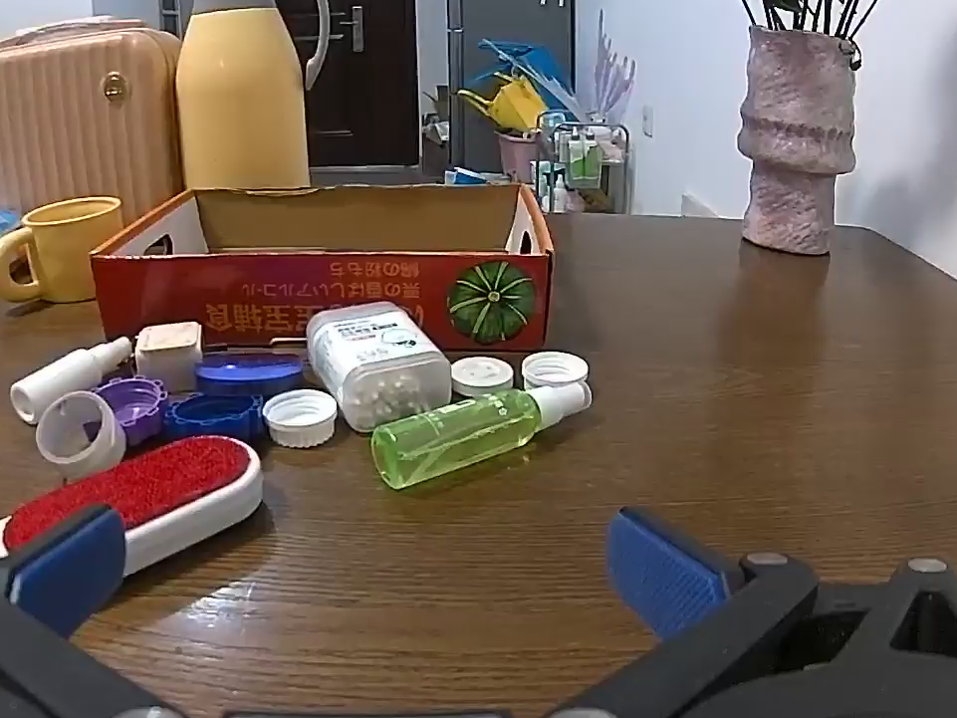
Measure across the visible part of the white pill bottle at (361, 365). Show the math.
True size ≈ 6.8 cm
Edges: (320, 380), (431, 341)
Size in pixels = √((431 - 320)² + (380 - 341)²) = 118 px
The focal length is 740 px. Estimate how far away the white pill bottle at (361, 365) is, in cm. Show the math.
Distance = focal length · true size / size in pixels = 740 · 6.8 / 118 = 42.6 cm
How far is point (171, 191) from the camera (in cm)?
78.6
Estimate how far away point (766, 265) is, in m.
0.680
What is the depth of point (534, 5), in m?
2.994
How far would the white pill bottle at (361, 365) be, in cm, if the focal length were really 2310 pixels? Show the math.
Distance = focal length · true size / size in pixels = 2310 · 6.8 / 118 = 133.1 cm
